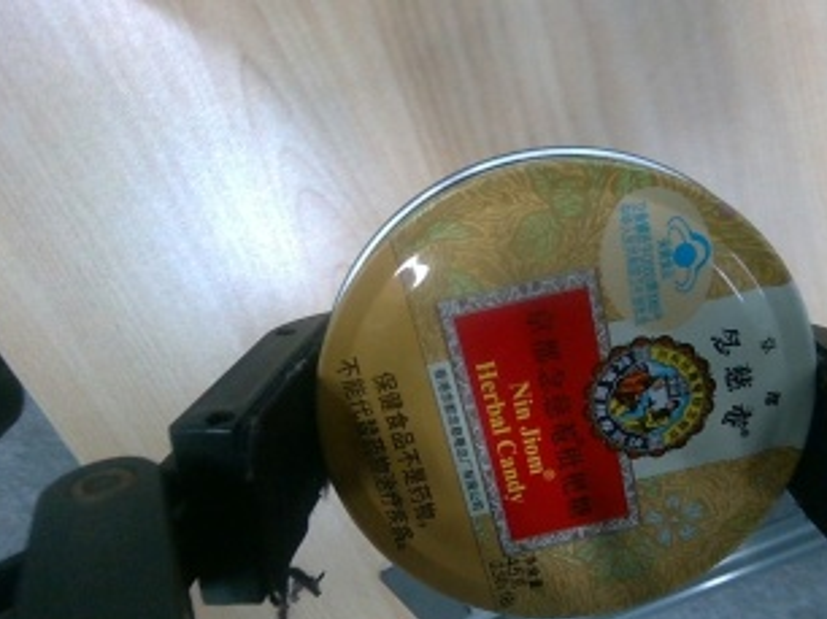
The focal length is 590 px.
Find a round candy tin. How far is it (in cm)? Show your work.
Position in the image: (568, 358)
Edges: (322, 382), (812, 382)
Apparent span = 812 − 322 = 490 px
Actual span ≈ 6.8 cm
Depth = focal length × actual span / apparent span = 590 × 6.8 / 490 = 8.2 cm
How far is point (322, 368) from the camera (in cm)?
8.0
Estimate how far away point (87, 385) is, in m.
0.221
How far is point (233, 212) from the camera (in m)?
0.210
